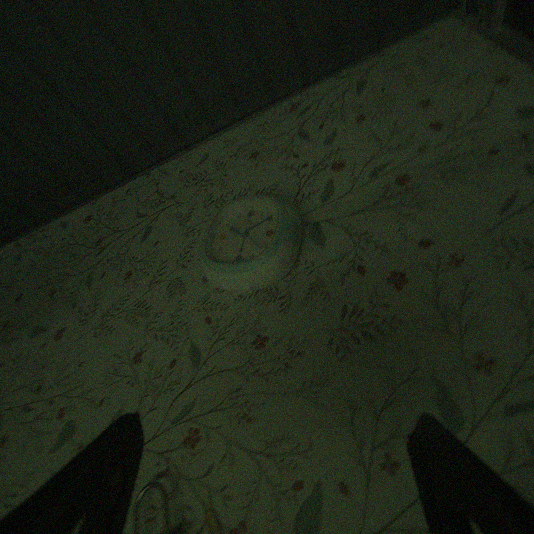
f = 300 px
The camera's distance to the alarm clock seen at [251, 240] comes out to twenty-nine centimetres.
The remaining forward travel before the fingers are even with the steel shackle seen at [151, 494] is seven centimetres.
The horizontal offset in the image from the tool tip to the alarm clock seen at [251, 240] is two centimetres left.
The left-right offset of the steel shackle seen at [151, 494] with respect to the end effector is ten centimetres left.
